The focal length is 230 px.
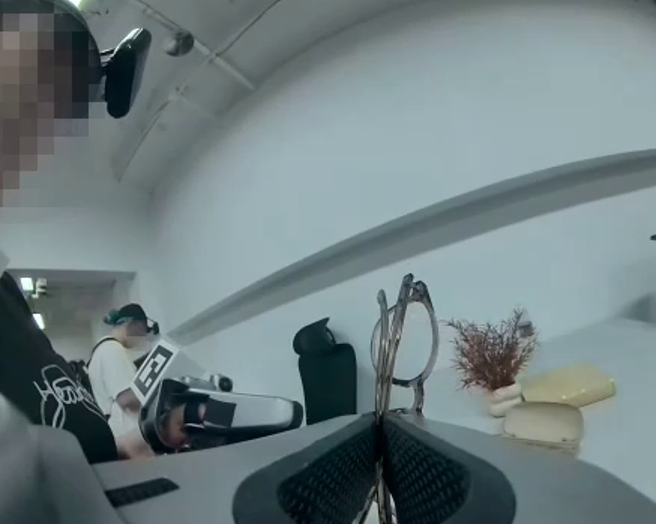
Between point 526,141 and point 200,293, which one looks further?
point 200,293

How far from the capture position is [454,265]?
0.941m

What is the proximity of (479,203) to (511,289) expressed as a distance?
42.9cm

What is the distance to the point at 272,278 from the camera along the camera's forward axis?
52.86 inches

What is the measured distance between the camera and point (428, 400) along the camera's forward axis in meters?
0.636

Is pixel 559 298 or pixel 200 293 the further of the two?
pixel 200 293

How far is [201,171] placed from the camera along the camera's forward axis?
72.18 inches

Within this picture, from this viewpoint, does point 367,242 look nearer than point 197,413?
No

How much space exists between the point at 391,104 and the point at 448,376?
1.353 meters

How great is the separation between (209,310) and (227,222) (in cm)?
62.8

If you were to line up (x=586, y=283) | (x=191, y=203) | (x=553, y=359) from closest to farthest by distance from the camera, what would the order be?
1. (x=553, y=359)
2. (x=586, y=283)
3. (x=191, y=203)

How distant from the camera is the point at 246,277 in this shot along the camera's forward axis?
1390 mm

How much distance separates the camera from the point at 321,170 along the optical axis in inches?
47.53

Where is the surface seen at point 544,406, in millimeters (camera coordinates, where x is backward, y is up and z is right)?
(-258, -274, 418)

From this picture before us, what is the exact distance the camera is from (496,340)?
16.01 inches

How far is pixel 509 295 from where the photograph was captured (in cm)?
78.8

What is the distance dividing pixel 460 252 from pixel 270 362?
4.321 ft

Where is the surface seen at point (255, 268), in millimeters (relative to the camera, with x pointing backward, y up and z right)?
(-1356, -28, -422)

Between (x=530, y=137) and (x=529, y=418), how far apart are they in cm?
109.5

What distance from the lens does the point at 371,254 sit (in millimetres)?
1159

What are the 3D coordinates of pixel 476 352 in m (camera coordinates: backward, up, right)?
(-0.445, -0.214, 0.359)

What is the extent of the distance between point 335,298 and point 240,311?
0.784 metres

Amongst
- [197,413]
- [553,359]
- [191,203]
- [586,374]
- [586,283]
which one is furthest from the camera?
[191,203]
